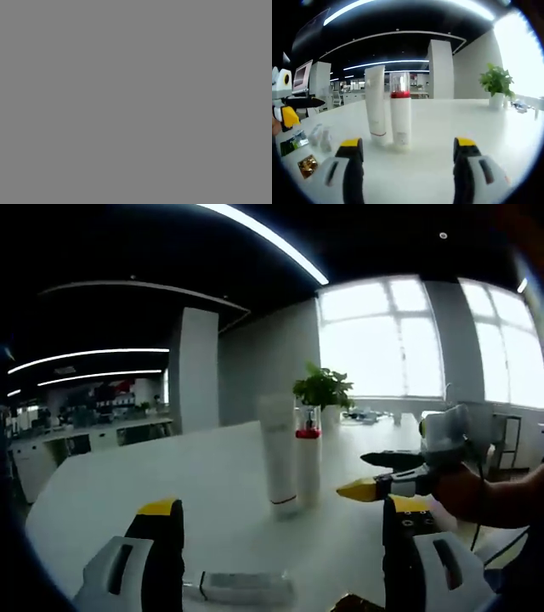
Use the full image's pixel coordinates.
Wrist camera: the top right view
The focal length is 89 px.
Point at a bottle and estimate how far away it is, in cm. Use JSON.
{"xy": [400, 117], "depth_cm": 16.3}
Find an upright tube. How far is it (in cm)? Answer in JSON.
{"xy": [375, 104], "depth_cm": 17.4}
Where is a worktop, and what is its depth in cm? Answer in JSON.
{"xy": [442, 127], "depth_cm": 28.7}
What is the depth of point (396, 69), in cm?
466.7
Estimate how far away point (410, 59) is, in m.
4.380
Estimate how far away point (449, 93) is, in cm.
260.4
